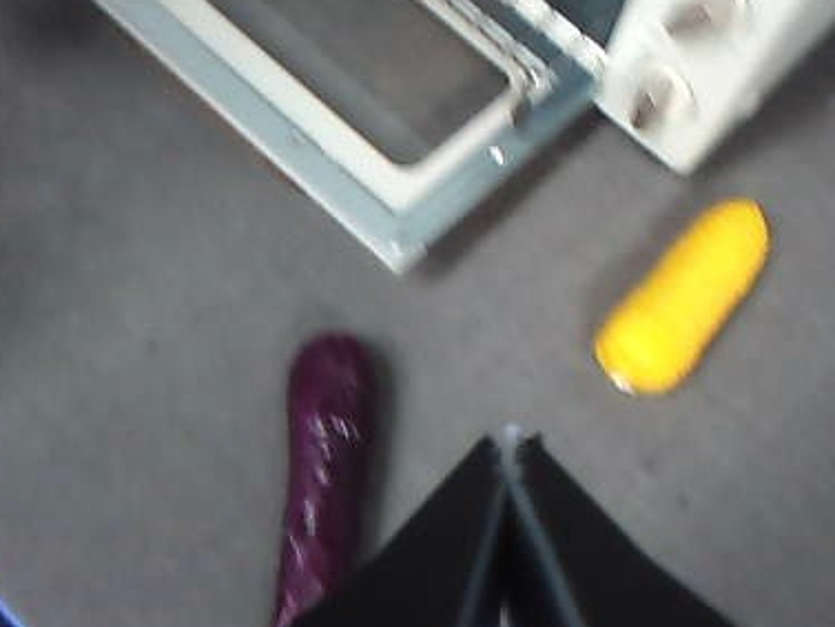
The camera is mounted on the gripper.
Suppose the small yellow fruit at (x=667, y=320) is dragged straight away from the purple eggplant at (x=333, y=375). Which way does it move in the camera's view, left or right? Answer: Right
In a horizontally flipped copy of this photo, which side of the purple eggplant at (x=333, y=375) would the small yellow fruit at (x=667, y=320) be on: left or right? Answer: Left
